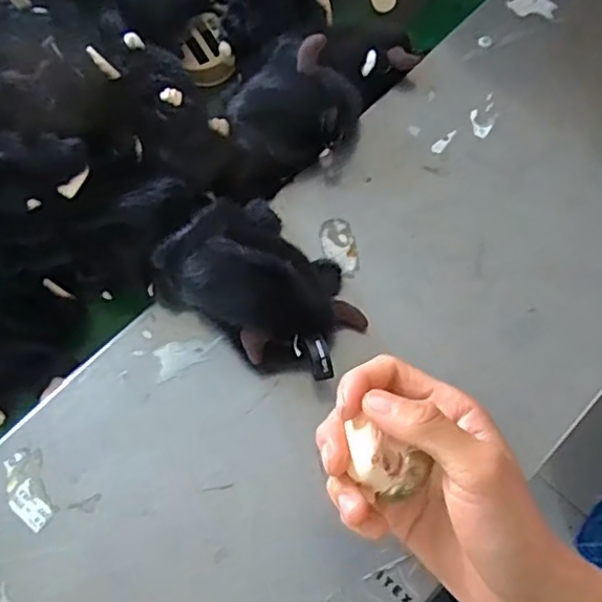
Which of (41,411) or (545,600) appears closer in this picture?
(545,600)

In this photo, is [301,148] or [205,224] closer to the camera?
[205,224]

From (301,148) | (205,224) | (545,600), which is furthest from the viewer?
(301,148)

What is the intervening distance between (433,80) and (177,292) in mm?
246

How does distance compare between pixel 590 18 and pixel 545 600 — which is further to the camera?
pixel 590 18

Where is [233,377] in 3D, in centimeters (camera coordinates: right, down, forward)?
(-4.2, 4.7, 38.1)

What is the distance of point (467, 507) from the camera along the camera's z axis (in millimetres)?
272

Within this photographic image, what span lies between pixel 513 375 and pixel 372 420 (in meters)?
0.125

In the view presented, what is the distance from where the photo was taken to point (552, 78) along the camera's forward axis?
454 millimetres

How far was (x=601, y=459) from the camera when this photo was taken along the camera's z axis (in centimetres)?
100.1

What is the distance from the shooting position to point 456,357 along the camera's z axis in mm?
379

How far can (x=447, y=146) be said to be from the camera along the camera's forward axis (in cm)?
43.1

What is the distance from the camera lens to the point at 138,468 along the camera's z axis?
1.196 feet

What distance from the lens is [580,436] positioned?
1018 millimetres

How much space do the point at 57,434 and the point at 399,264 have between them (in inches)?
9.34

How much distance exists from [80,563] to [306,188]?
0.888 feet

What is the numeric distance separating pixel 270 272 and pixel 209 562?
6.57 inches

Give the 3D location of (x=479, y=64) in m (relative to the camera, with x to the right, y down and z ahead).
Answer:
(0.132, -0.174, 0.456)

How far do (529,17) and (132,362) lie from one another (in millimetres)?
385

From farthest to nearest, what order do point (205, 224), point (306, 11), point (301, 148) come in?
point (306, 11) > point (301, 148) > point (205, 224)

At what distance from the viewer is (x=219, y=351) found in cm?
38.8

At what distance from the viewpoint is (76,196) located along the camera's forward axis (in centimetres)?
38.7

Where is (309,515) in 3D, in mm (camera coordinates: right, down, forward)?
(5, 121, 349)
